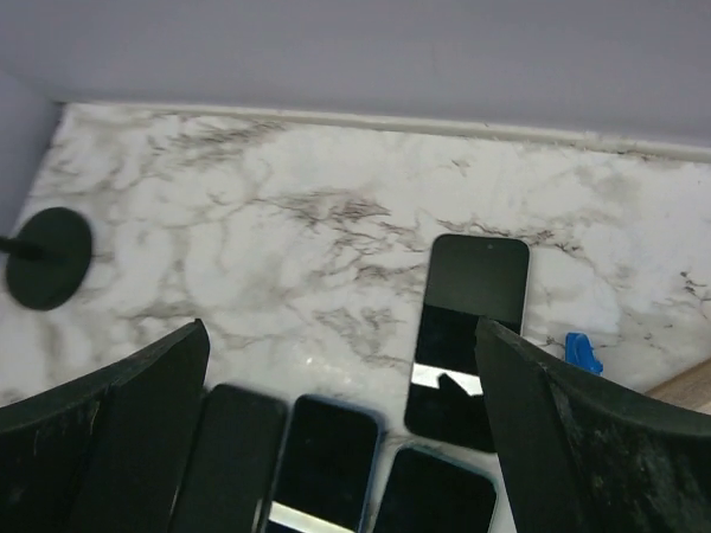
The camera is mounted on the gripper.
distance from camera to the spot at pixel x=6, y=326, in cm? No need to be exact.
49 cm.
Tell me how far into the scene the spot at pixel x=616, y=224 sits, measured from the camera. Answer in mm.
314 mm.
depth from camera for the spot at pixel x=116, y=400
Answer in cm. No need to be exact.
9 cm.
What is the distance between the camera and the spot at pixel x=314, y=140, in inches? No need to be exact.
17 in.
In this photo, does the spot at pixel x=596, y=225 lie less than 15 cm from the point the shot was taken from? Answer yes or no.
No.
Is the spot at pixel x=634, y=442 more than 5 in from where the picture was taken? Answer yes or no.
No.
